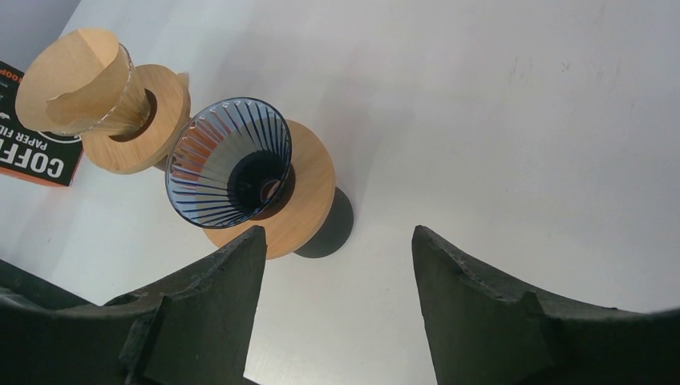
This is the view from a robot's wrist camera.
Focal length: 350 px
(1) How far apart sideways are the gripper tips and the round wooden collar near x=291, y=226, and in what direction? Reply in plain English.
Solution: From here, 1.5 inches left.
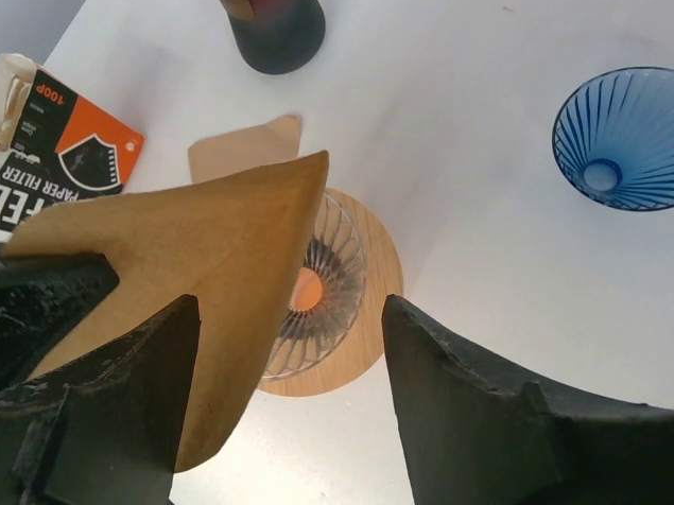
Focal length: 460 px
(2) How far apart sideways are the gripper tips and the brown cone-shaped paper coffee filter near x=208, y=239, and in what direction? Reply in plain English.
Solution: From here, 0.9 inches left.
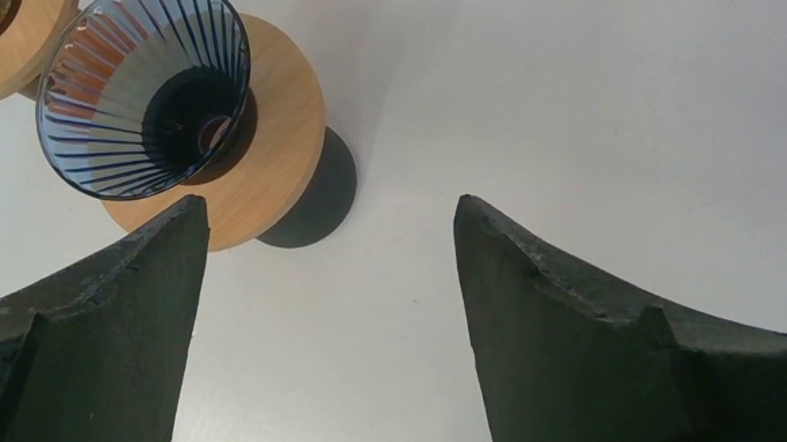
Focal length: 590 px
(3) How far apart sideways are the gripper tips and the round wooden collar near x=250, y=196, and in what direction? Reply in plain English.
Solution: From here, 1.5 inches left.
